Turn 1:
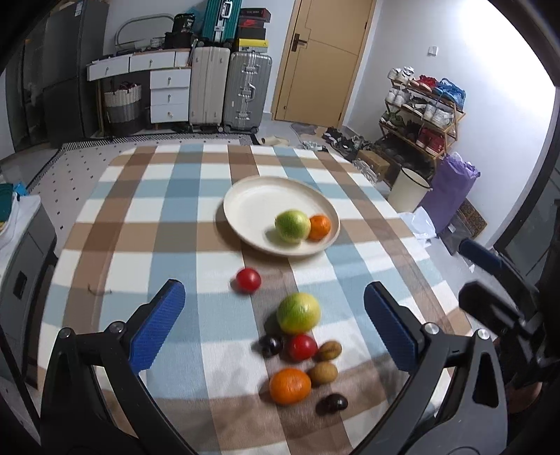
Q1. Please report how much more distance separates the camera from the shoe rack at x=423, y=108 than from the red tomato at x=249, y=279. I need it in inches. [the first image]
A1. 34.5

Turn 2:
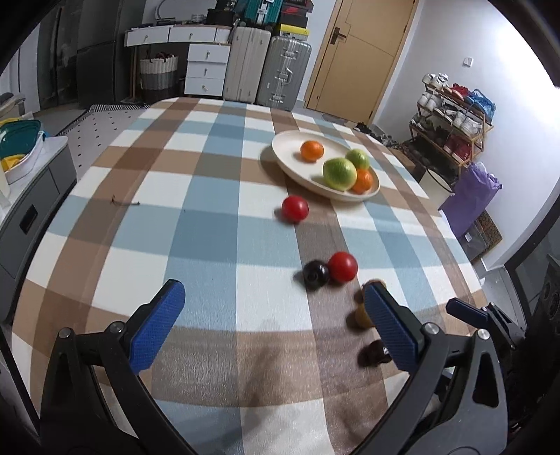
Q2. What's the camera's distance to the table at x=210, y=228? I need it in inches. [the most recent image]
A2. 8.6

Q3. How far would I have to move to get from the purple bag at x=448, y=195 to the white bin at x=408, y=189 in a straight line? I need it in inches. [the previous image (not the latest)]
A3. 11.8

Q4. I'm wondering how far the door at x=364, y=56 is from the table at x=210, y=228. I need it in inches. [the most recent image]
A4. 102.3

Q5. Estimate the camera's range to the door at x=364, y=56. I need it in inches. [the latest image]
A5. 68.1

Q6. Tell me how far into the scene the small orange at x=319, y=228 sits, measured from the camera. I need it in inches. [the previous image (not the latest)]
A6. 13.0

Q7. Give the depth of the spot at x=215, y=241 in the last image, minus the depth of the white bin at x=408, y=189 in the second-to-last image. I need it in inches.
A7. -37.6

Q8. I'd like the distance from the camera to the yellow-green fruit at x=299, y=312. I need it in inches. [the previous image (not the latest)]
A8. 8.1

